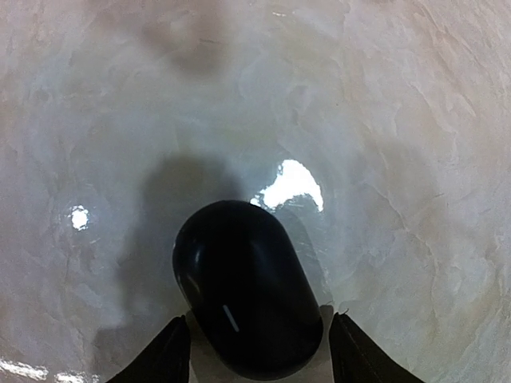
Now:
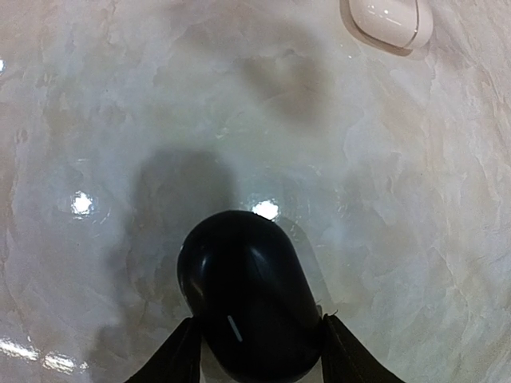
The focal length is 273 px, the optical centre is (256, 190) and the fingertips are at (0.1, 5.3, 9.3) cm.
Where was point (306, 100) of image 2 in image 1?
[198, 51]
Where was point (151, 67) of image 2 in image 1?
[68, 52]
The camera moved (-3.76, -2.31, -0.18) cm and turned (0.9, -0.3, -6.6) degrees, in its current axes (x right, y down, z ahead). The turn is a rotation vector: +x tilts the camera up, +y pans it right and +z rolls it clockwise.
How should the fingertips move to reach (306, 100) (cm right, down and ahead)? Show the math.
In image 1: (198, 51)
Lens distortion: too large to triangulate
Estimated depth: about 10.7 cm
Right of the camera: about 2.0 cm
Down from the camera: about -3.7 cm
From the fingertips = (right, down, depth) - fingertips = (2.0, -3.7, 10.7) - (0.1, 5.3, 9.3) = (1.9, -9.0, 1.4) cm
Between the fingers? no
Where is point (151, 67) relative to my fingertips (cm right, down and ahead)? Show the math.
In image 1: (68, 52)
Lens distortion: too large to triangulate
Estimated depth: about 10.1 cm
Right of the camera: about -4.4 cm
Down from the camera: about -5.2 cm
From the fingertips = (right, down, depth) - fingertips = (-4.4, -5.2, 10.1) - (0.1, 5.3, 9.3) = (-4.5, -10.5, 0.8) cm
Between the fingers? no
